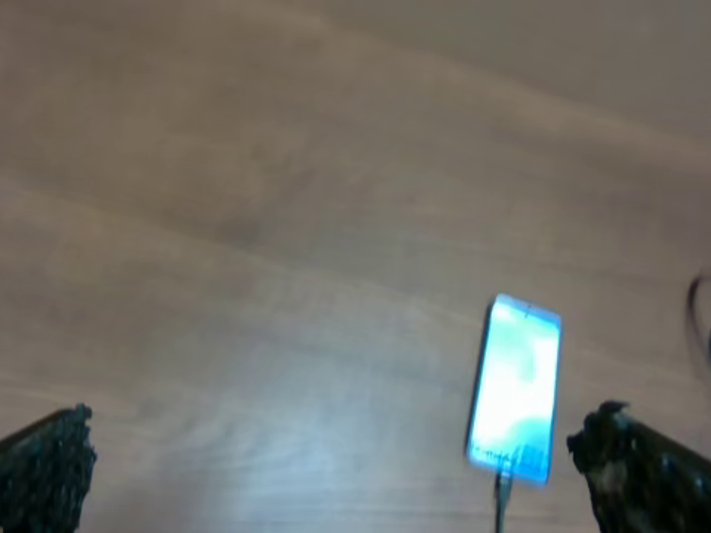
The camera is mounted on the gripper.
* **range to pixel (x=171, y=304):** 41.7 centimeters
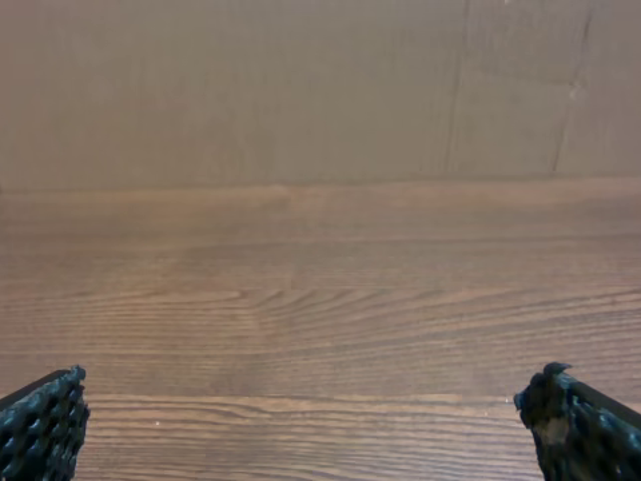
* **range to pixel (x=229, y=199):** 57.9 centimeters
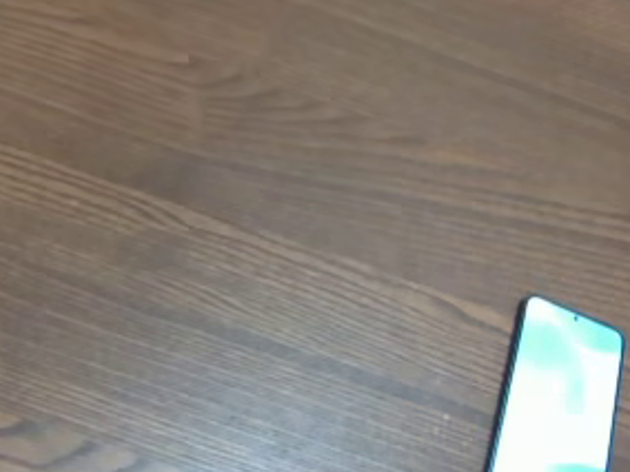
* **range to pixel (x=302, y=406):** 43.8 centimeters
